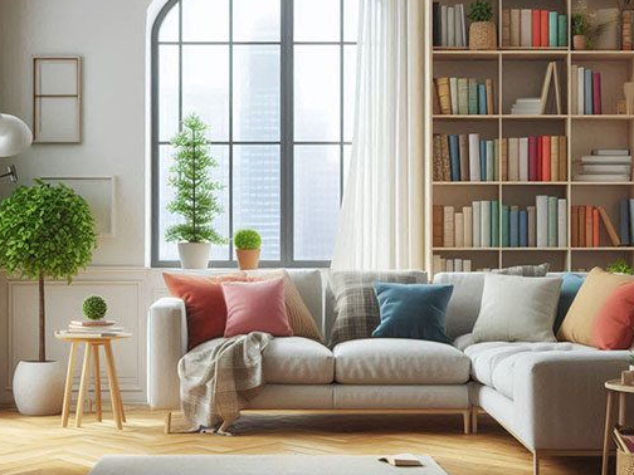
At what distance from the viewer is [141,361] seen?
261 inches

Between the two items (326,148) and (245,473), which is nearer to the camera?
(245,473)

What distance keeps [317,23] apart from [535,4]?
1.40 m

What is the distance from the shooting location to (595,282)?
5.44 meters

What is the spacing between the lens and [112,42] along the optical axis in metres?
6.68

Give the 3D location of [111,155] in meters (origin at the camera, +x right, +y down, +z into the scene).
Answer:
(-1.30, -0.52, 6.66)

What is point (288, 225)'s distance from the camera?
691cm

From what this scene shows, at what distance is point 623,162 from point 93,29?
3.42m

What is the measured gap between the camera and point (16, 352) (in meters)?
6.61

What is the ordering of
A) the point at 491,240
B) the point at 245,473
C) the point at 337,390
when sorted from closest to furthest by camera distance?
1. the point at 245,473
2. the point at 337,390
3. the point at 491,240

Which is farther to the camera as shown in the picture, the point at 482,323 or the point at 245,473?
the point at 482,323

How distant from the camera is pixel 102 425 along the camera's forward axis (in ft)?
19.1

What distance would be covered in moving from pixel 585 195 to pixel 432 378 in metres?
1.97

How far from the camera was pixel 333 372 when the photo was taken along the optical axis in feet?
17.8

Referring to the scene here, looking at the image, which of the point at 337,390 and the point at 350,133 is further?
the point at 350,133

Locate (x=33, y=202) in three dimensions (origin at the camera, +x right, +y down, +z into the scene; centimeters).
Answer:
(-164, -20, 611)

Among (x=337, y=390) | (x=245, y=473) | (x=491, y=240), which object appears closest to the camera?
(x=245, y=473)

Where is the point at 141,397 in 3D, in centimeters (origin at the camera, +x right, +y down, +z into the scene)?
(-109, 100, 661)

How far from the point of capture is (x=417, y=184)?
21.7 ft

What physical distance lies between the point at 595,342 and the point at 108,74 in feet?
11.3

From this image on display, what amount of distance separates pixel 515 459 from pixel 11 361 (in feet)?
10.8

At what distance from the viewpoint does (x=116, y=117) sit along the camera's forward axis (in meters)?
6.66

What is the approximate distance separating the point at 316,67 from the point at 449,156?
1.12 m
